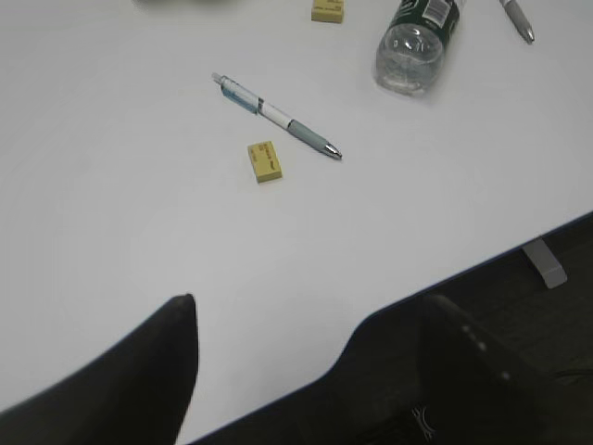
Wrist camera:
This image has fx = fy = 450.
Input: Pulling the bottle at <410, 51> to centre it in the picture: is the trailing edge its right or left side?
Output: right
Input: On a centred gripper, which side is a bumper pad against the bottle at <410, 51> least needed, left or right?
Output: left
